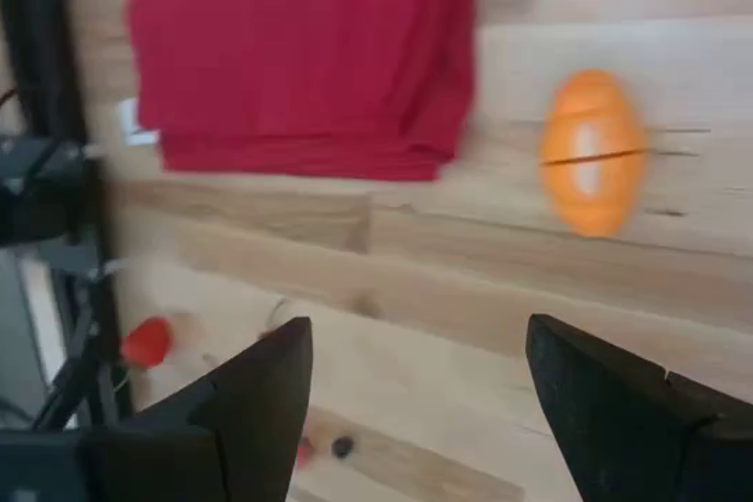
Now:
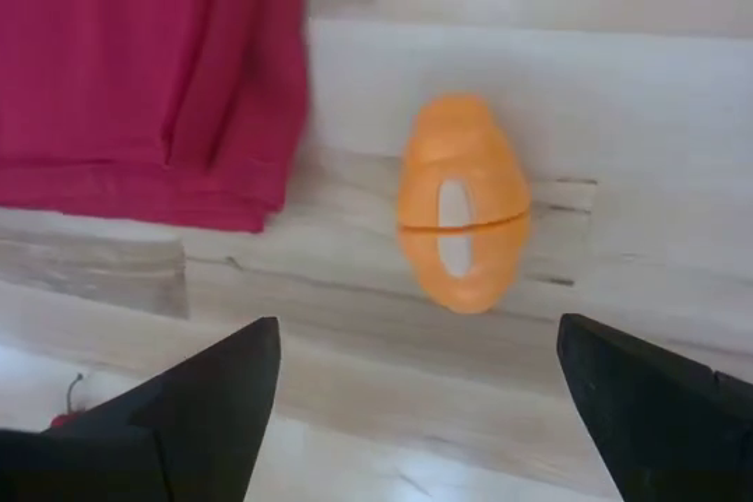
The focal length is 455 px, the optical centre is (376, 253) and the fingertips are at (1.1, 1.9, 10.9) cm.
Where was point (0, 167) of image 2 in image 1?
[251, 143]
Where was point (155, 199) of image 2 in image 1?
[359, 160]
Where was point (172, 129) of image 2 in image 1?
[390, 101]
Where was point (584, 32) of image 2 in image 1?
[695, 19]
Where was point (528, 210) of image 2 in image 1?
[646, 151]
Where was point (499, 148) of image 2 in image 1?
[622, 103]
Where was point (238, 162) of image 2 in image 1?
[424, 128]
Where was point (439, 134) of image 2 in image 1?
[576, 95]
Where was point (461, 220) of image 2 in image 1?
[592, 152]
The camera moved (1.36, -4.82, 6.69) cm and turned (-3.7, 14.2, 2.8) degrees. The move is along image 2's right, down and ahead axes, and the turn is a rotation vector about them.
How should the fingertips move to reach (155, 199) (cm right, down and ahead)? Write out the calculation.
Same point in image 1: (359, 160)
Lens distortion: small
With the camera's turn undone = (359, 160) rotated by (3.7, -14.2, -2.8) degrees = (236, 128)
Disparity in x = 236 − 155 = 81 px
Pixels from centre = 236 − 376 = -140 px
Depth = (focal length × move right − pixels from centre × move ahead) / disparity = (455 × 1.36 − (-140) × 6.69) / 81 = (618.8 − (-936.6)) / 81 = 1555.4 / 81 = 19.2 cm
Right of the camera = (x − centre x) × depth / focal length = (155 − 376) × 19.2 / 455 = -9.3 cm
Down from the camera = (y − centre y) × depth / focal length = (199 − 253) × 19.2 / 455 = -2.3 cm
Offset = (right, down, depth) − fingertips = (-9.3, -2.3, 19.2) − (1.1, 1.9, 10.9) = (-10.4, -4.2, 8.3) cm
Between the fingers? no
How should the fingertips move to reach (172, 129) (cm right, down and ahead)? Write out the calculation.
Same point in image 1: (390, 101)
Lens distortion: small
With the camera's turn undone = (390, 101) rotated by (3.7, -14.2, -2.8) degrees = (266, 65)
Disparity in x = 266 − 172 = 94 px
Pixels from centre = 266 − 376 = -110 px
Depth = (focal length × move right − pixels from centre × move ahead) / disparity = (455 × 1.36 − (-110) × 6.69) / 94 = (618.8 − (-735.9)) / 94 = 1354.7 / 94 = 14.4 cm
Right of the camera = (x − centre x) × depth / focal length = (172 − 376) × 14.4 / 455 = -6.5 cm
Down from the camera = (y − centre y) × depth / focal length = (129 − 253) × 14.4 / 455 = -3.9 cm
Offset = (right, down, depth) − fingertips = (-6.5, -3.9, 14.4) − (1.1, 1.9, 10.9) = (-7.6, -5.8, 3.5) cm
Between the fingers? no
